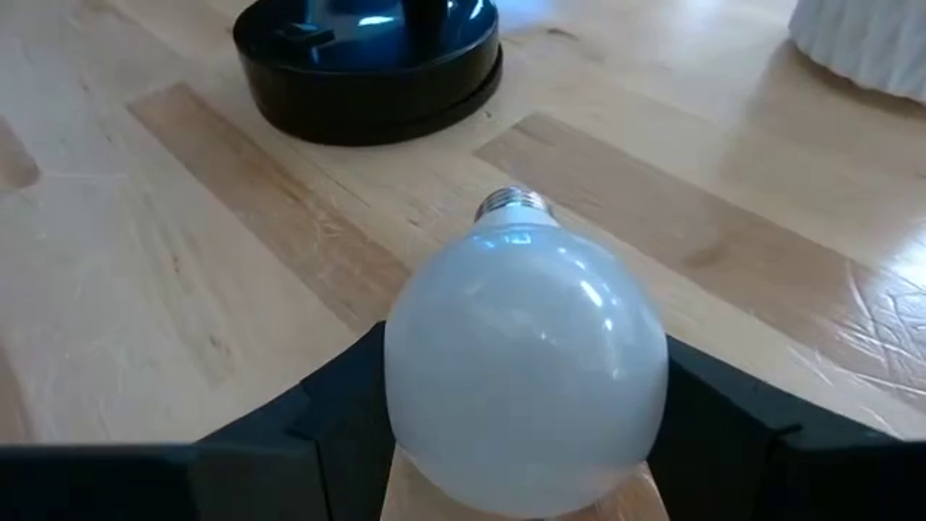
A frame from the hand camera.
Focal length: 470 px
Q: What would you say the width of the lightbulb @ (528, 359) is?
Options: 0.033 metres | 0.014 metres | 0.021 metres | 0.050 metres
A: 0.050 metres
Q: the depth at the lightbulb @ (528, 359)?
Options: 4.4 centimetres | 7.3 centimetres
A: 7.3 centimetres
